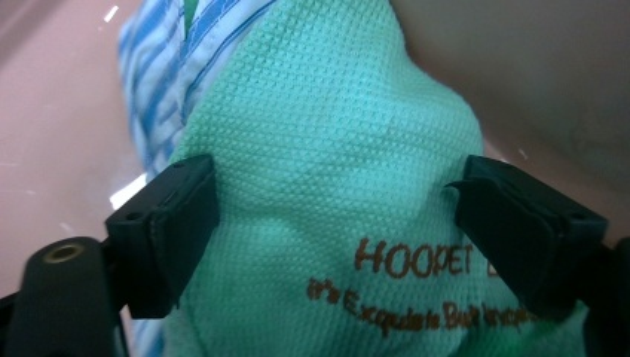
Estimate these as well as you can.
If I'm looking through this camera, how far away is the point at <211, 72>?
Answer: Its depth is about 10.2 cm.
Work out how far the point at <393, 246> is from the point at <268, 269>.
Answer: The distance is about 3.8 cm.
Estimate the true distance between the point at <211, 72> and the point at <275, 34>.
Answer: I'd say 2.5 cm.
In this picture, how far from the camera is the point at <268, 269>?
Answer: Close to 9.7 cm.
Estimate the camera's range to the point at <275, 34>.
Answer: 9.3 cm from the camera.
